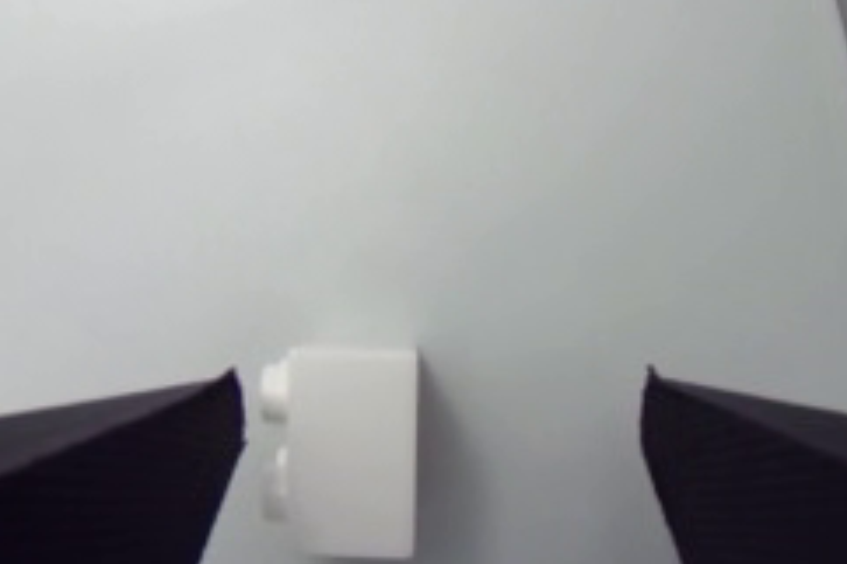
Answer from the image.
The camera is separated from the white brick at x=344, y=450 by 111 mm.
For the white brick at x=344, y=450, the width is 21 mm.
